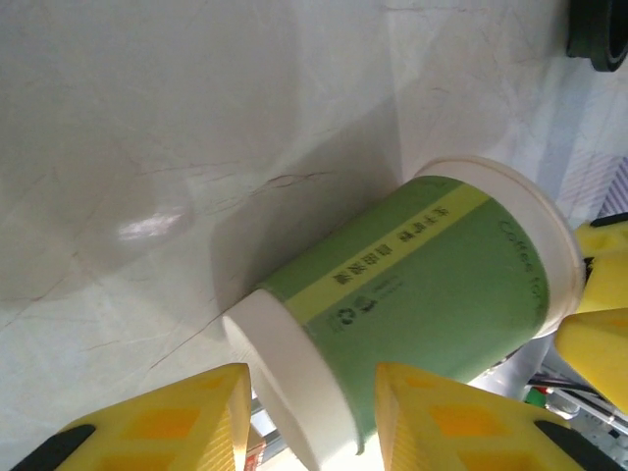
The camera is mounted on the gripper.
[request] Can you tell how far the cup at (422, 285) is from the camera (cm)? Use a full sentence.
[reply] The estimated depth of the cup at (422, 285) from the camera is 12.1 cm.
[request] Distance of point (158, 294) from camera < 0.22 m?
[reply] yes
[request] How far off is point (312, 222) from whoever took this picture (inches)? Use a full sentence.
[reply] From the lens, point (312, 222) is about 6.2 in away.
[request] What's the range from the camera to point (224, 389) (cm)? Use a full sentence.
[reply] The depth of point (224, 389) is 7.6 cm.
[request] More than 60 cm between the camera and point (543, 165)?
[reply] no
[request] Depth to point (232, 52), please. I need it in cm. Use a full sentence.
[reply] Point (232, 52) lies at roughly 11.0 cm from the camera.
